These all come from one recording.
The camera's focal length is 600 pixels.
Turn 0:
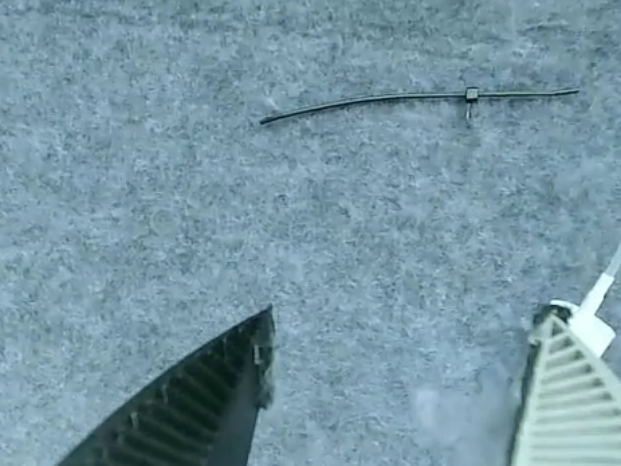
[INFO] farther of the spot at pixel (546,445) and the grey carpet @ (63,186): The grey carpet @ (63,186).
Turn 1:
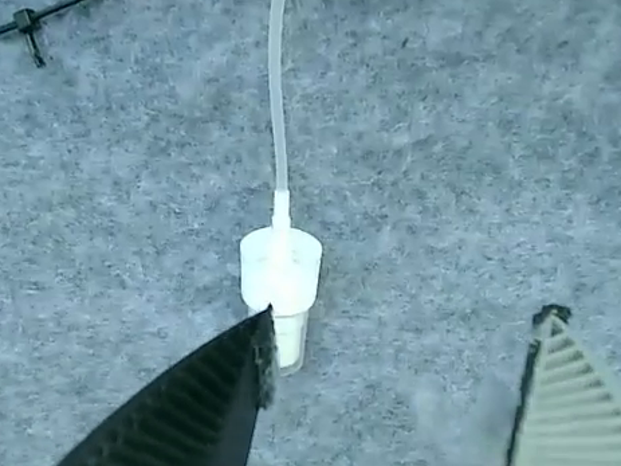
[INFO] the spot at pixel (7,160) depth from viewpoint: 168mm.
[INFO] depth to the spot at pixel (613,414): 94mm.
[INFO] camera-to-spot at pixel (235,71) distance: 157mm.
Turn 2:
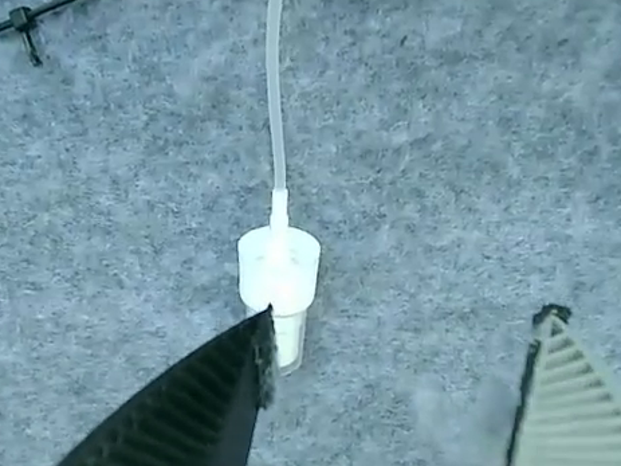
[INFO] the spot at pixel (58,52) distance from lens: 154mm.
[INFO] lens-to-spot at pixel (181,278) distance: 185mm.
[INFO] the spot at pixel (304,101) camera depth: 161mm.
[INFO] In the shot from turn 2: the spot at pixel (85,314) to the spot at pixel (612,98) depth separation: 30mm.
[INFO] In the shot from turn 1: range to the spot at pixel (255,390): 120mm.
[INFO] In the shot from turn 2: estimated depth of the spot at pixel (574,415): 94mm.
